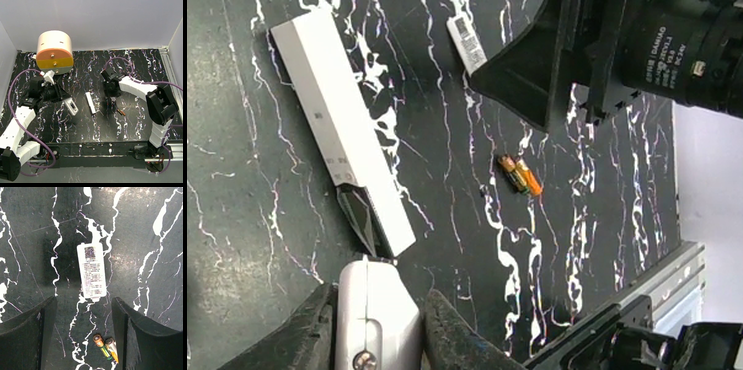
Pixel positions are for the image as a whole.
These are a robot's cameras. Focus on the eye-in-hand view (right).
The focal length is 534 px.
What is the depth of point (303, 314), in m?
0.118
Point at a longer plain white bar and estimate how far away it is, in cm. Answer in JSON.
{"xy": [343, 134], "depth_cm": 30.4}
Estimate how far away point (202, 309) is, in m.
0.284
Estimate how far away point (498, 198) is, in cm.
45.0
